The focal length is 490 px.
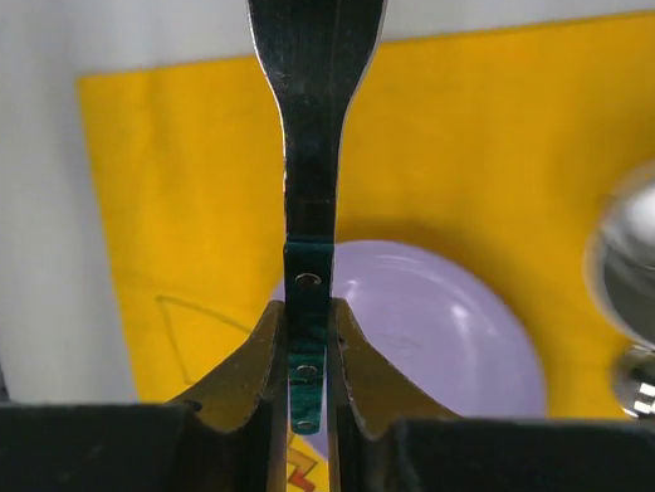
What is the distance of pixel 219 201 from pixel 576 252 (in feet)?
0.836

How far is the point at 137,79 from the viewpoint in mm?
388

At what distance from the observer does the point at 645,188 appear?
0.248 metres

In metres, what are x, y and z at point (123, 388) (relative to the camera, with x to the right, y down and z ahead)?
(-0.220, 0.153, 0.529)

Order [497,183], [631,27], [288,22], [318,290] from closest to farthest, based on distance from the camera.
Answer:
1. [288,22]
2. [318,290]
3. [631,27]
4. [497,183]

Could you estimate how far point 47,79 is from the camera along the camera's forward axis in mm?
435

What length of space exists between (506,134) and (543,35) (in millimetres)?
53

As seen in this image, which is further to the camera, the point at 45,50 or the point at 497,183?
the point at 45,50

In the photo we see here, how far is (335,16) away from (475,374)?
292mm

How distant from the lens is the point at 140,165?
1.362 feet

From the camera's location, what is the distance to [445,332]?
1.087ft

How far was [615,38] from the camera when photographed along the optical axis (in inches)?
9.50

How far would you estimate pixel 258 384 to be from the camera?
8.3cm

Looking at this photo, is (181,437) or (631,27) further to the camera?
(631,27)

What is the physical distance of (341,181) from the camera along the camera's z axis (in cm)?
33.4

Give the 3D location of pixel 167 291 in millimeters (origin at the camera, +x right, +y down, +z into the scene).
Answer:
(-146, 41, 448)

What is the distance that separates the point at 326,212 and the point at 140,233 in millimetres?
376

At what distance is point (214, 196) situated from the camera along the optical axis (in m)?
0.389

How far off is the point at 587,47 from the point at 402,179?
122 mm

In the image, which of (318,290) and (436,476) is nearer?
(436,476)

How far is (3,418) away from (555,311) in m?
0.309

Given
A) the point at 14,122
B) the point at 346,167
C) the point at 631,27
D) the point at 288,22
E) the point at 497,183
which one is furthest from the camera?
the point at 14,122

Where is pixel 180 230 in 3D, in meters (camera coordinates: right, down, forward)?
(-0.125, -0.013, 0.418)
